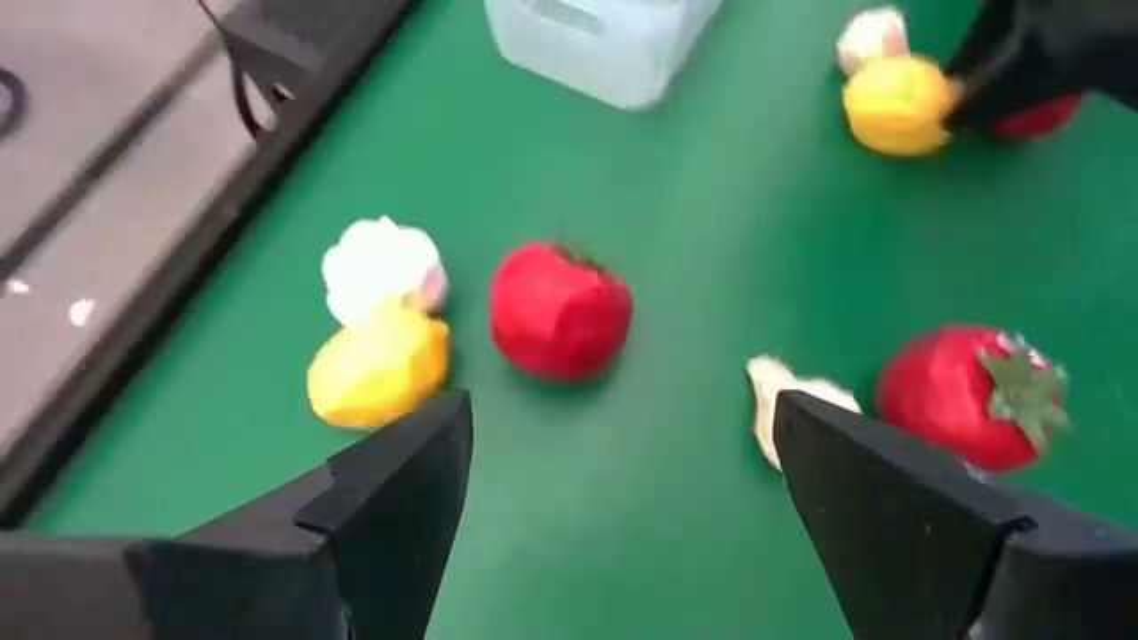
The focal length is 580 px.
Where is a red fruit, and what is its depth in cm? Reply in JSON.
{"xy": [559, 299], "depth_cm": 25.3}
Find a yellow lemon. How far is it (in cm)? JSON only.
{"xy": [377, 370], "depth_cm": 26.0}
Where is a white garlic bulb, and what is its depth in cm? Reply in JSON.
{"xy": [875, 38], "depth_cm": 35.5}
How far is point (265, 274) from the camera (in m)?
0.33
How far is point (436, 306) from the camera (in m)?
0.30
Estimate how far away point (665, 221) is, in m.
0.34
